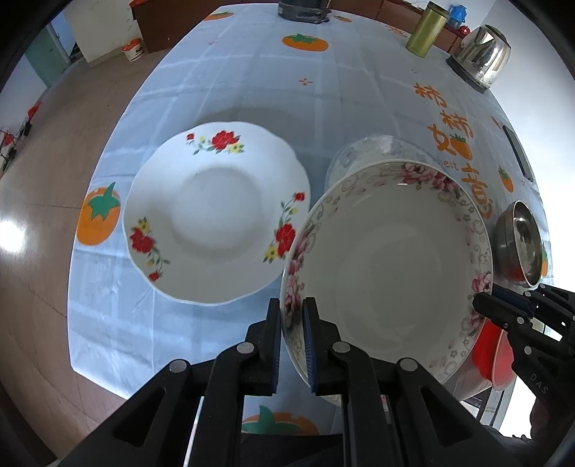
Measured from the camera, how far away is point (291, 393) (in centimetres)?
17.5

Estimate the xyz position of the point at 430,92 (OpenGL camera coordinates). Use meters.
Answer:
(0.274, 0.303, -0.283)

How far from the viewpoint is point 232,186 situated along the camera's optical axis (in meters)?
0.207

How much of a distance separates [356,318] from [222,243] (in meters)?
0.131

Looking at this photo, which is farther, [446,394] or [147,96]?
[147,96]

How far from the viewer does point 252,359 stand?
7.2cm

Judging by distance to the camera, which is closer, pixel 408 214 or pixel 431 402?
pixel 431 402

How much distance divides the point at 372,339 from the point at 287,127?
233mm

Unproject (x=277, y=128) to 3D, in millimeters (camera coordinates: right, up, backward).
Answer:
(-14, 138, -229)

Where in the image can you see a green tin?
(425, 30)

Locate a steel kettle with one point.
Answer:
[483, 54]

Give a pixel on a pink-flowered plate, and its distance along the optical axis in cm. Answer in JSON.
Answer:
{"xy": [388, 259], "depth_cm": 14.7}

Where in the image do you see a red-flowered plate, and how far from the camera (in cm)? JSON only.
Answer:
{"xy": [215, 212], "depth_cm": 20.0}

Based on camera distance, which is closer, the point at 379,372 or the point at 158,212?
the point at 379,372

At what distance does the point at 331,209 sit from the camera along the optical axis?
0.412 ft

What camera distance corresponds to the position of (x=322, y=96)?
0.812 ft

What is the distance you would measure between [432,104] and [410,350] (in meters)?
0.401

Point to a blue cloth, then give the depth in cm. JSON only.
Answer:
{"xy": [251, 89], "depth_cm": 24.2}

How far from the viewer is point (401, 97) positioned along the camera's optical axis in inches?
10.46

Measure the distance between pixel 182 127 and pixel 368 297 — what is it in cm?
27.7

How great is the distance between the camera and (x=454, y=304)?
0.471ft

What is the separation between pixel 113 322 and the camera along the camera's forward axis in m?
0.172
